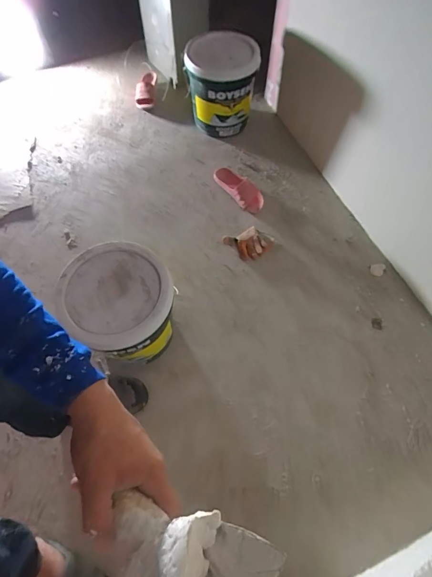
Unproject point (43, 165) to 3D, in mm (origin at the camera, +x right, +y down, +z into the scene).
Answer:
(-782, -559, 1567)

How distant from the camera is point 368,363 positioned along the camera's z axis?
119.4 centimetres

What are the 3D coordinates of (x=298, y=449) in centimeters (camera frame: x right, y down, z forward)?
(24.8, 48.4, 104.2)

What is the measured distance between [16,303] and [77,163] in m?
1.420

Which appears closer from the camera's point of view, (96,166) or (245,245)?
(245,245)

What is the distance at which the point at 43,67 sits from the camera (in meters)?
1.797

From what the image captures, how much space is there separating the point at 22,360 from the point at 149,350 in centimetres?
75.9

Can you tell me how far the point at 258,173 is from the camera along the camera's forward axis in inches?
60.94

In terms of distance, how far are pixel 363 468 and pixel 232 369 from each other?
0.483m

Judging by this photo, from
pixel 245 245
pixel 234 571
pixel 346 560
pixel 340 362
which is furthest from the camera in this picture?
pixel 245 245

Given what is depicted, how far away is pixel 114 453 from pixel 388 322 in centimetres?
118.2

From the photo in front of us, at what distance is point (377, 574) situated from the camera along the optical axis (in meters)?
0.885

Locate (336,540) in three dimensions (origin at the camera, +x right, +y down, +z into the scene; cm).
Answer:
(32.7, 68.5, 93.9)

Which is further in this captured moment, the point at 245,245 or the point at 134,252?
the point at 245,245

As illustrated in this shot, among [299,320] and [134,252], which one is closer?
[134,252]

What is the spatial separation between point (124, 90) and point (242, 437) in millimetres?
1624

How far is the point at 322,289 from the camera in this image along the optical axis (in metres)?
1.326

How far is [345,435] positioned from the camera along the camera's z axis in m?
1.062

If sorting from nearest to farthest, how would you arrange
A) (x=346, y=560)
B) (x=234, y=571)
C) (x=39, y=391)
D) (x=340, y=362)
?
(x=234, y=571)
(x=39, y=391)
(x=346, y=560)
(x=340, y=362)

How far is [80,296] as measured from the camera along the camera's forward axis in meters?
0.927

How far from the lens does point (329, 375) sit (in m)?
1.161

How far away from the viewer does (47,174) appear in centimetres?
154.9
